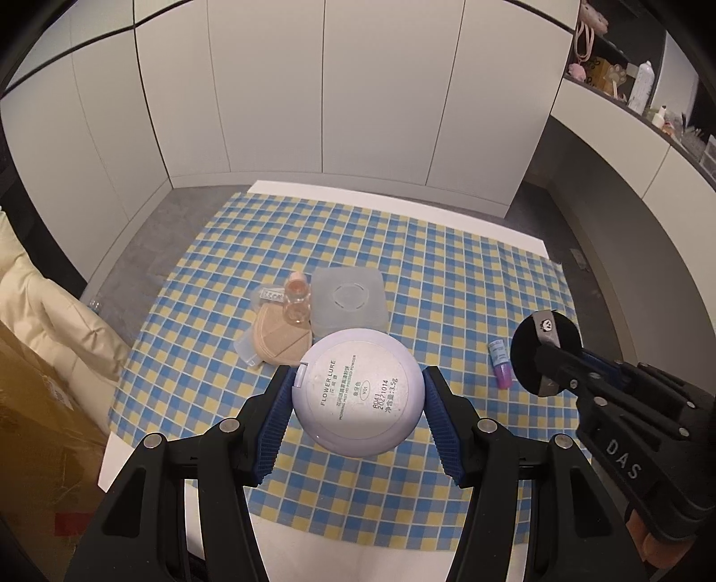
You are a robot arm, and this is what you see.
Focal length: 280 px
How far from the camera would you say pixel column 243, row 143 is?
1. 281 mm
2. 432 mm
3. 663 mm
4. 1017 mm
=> 4
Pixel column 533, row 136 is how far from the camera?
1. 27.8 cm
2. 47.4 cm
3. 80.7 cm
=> 3
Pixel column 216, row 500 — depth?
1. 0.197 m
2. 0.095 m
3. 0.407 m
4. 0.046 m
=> 4
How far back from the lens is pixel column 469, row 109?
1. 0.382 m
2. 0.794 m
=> 2
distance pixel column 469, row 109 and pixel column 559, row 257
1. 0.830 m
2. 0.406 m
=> 1
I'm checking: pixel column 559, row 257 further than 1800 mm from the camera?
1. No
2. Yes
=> 1
